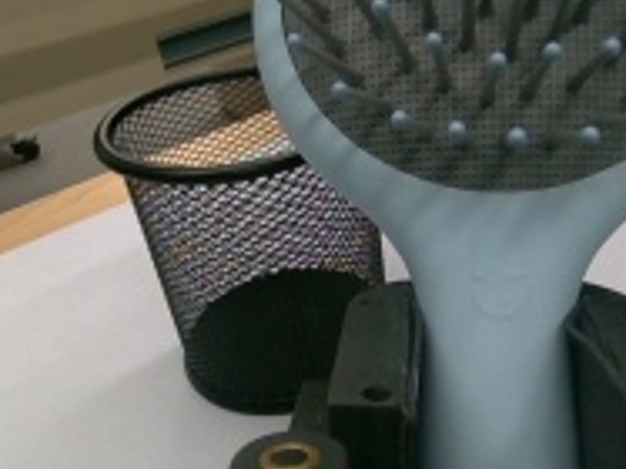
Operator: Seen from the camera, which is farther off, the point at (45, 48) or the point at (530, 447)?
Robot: The point at (45, 48).
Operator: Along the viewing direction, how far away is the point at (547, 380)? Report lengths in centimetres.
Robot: 8 centimetres.
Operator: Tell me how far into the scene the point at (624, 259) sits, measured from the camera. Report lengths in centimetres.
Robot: 30 centimetres.
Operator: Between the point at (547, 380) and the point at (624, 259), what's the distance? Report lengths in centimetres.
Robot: 24 centimetres.
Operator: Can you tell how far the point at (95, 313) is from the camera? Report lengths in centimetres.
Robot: 33 centimetres.
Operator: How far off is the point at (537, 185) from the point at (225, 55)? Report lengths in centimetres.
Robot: 153 centimetres.
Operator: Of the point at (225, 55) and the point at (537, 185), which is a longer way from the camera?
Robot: The point at (225, 55).
